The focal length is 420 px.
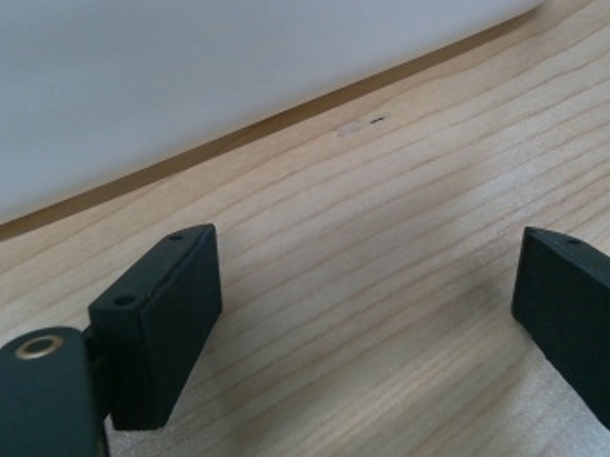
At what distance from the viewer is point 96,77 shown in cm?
9.2

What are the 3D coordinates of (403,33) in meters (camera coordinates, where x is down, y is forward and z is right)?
(-0.058, 0.122, 0.029)

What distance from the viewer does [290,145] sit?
129 millimetres

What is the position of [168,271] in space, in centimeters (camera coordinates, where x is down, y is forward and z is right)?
(0.8, 7.4, -2.4)

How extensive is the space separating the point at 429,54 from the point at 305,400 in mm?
124

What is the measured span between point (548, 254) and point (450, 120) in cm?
6.9

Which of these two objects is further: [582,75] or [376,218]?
[582,75]

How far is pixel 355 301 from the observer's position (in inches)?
4.10

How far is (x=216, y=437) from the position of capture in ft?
0.299

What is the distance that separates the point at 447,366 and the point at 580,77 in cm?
11.5

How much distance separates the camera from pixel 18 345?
0.208 feet

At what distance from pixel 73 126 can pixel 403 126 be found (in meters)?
0.091

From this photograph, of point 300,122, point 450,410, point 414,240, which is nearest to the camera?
point 450,410

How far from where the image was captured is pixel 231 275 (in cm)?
11.0

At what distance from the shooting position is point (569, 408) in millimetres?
89

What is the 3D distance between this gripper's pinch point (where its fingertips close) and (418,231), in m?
0.017

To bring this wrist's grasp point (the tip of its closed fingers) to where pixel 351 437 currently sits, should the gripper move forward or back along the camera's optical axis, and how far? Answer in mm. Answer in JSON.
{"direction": "back", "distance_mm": 23}

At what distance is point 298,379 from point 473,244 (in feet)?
0.191

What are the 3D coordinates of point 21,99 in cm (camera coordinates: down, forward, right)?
(-2.7, 8.9, -5.9)

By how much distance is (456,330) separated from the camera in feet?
0.326

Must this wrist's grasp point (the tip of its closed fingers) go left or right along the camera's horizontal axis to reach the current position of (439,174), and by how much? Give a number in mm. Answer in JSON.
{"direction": "right", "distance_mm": 24}

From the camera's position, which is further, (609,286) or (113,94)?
(113,94)

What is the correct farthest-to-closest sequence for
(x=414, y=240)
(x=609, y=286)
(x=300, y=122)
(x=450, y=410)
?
(x=300, y=122), (x=414, y=240), (x=450, y=410), (x=609, y=286)

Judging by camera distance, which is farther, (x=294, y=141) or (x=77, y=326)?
(x=294, y=141)

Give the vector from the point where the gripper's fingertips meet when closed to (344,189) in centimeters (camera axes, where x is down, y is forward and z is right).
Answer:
(-1.9, 0.8, -0.5)

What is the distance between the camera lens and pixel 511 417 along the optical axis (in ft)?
0.293

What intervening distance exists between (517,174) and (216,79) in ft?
0.295
